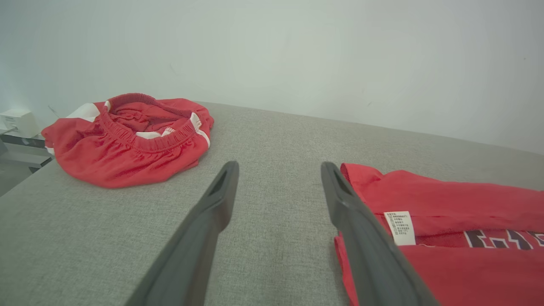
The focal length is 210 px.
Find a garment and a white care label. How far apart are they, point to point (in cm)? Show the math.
Garment: at (131, 139), depth ~ 25.2 cm
White care label: at (399, 219), depth ~ 19.5 cm
Gap across the image ~ 31.1 cm
Depth gap = 25.2 - 19.5 = 5.7 cm
Distance = sqrt(gap across the image**2 + depth gap**2) = sqrt(31.1**2 + 5.7**2) = 31.6 cm
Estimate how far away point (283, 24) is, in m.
0.501
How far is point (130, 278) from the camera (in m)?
0.159
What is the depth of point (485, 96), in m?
0.561
